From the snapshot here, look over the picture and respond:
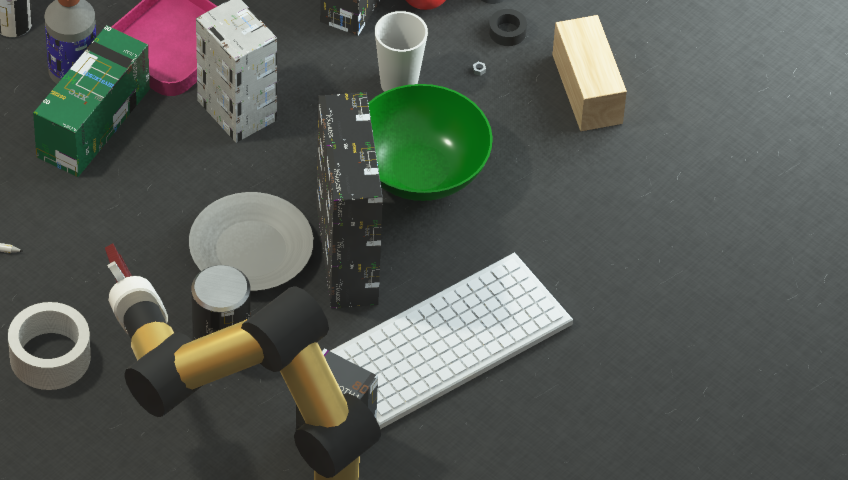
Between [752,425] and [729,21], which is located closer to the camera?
[752,425]

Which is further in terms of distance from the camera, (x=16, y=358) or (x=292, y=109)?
(x=292, y=109)

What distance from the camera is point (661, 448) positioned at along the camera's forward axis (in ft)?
16.15

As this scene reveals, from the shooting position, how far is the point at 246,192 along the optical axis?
5.13 metres

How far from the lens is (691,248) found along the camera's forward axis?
5.12 metres

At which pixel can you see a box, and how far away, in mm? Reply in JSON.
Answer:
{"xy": [236, 69], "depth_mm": 5084}

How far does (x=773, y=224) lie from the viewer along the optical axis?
514.8 cm

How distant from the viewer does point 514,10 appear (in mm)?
5336

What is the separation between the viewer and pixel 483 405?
16.257 ft

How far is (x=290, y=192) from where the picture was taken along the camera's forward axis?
5.16 meters

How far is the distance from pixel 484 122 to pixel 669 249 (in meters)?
0.30

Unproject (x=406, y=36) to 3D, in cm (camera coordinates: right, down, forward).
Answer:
(-2.3, -27.2, 523.9)

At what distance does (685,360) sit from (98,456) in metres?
0.76

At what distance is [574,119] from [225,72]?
48.2cm

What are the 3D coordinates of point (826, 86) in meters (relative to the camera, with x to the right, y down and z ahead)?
(0.544, -0.207, 5.296)

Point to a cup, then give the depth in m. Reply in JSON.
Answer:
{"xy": [400, 48], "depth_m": 5.256}

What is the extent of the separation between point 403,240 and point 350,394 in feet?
1.54

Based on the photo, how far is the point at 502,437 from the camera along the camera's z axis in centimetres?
492.6
